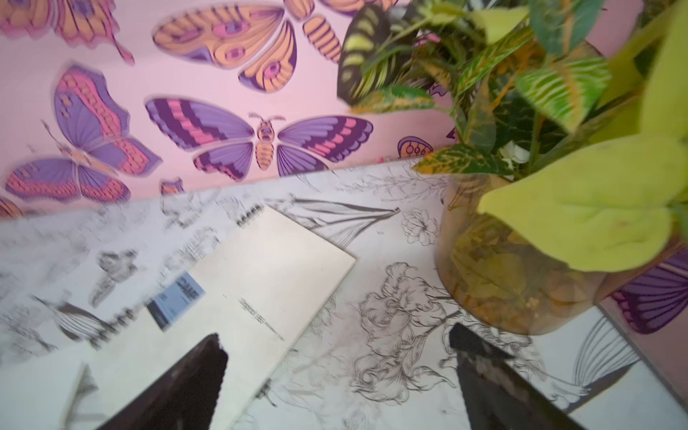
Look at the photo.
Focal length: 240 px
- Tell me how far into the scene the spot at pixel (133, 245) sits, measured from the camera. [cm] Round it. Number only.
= 39
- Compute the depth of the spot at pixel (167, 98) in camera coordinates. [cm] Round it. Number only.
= 39
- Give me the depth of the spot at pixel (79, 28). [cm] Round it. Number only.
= 32
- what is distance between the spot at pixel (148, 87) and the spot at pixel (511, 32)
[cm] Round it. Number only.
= 47
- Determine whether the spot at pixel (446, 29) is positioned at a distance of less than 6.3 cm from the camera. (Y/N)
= N
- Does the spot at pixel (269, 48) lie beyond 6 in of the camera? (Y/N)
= Y
